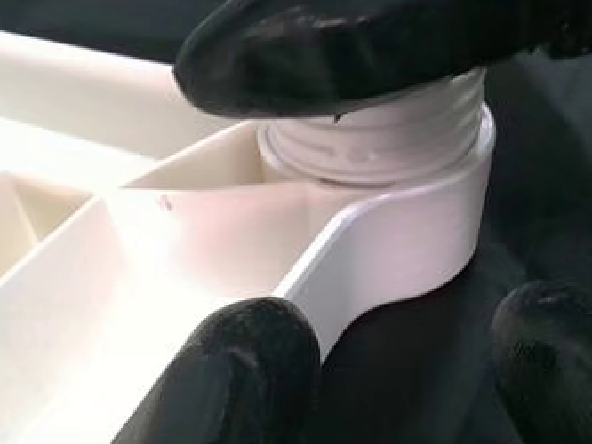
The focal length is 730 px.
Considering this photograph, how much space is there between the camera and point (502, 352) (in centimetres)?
9.3

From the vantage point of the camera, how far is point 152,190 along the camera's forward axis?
0.484ft

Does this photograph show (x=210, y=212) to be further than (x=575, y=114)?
No

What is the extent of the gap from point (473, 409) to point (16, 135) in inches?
5.33

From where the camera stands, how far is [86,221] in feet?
0.507

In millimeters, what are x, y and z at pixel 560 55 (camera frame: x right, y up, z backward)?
(44, 27, -119)

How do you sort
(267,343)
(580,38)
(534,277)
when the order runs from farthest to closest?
(534,277), (580,38), (267,343)

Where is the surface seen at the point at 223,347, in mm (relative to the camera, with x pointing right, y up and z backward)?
(-8, -13, -76)

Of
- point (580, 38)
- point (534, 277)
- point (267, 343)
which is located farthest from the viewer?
point (534, 277)

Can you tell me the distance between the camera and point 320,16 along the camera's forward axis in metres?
0.104

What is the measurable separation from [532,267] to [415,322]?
3.3cm

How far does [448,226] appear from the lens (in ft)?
0.500

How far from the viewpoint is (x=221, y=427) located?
2.60 inches

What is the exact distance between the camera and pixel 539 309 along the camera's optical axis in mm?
84

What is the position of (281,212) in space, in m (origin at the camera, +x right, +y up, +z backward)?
(-0.003, 0.002, -0.148)

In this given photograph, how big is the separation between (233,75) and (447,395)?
75 millimetres

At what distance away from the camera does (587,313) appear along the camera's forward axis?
0.256ft

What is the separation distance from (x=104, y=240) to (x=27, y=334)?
26 millimetres

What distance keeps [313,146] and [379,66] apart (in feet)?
0.127

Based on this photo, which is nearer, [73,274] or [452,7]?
[452,7]

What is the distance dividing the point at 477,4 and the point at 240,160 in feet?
0.230

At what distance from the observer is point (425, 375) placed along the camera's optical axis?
0.483ft

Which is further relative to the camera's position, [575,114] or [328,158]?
[575,114]
